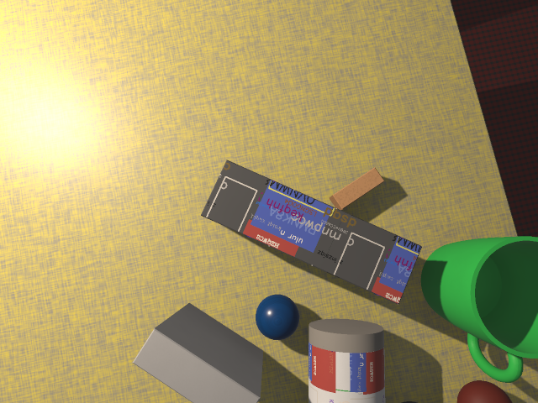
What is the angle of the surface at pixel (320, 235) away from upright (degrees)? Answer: 90°.
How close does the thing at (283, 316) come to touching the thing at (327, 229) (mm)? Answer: 38 millimetres.
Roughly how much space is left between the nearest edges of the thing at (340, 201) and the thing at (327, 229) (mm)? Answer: 9 millimetres.
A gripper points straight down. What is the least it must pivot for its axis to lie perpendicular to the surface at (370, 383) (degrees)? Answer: 25°.
